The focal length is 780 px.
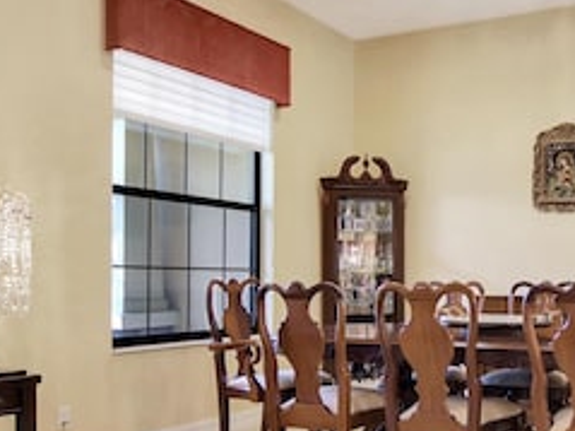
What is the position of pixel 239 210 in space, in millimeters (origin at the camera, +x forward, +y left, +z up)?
(5782, 307, 36)

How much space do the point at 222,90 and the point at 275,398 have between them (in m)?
2.52

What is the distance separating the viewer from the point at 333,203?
631 cm

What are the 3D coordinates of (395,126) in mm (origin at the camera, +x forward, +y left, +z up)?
(6579, -921, 753)

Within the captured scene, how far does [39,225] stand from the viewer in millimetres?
4357

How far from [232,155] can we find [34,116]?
5.43 ft

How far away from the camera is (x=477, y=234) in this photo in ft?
20.0

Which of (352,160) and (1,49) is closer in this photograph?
(1,49)

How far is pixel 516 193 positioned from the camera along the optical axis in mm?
5899

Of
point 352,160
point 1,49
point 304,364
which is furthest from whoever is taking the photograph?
point 352,160

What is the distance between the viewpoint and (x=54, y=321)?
4387 millimetres

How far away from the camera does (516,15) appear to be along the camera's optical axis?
5933 millimetres

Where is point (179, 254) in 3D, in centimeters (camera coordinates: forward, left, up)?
(533, 65, -24)

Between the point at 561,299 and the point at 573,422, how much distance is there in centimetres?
48

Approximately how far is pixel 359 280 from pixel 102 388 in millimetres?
2342

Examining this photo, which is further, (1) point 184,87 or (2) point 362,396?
(1) point 184,87

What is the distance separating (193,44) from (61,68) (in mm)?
935

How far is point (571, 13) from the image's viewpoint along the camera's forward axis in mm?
5666

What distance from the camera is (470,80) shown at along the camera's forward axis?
6179 mm

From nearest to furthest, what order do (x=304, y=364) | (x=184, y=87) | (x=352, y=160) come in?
(x=304, y=364) → (x=184, y=87) → (x=352, y=160)

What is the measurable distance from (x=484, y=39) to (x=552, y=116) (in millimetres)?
882

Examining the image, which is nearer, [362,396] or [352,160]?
[362,396]

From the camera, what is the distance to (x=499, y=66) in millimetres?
6029
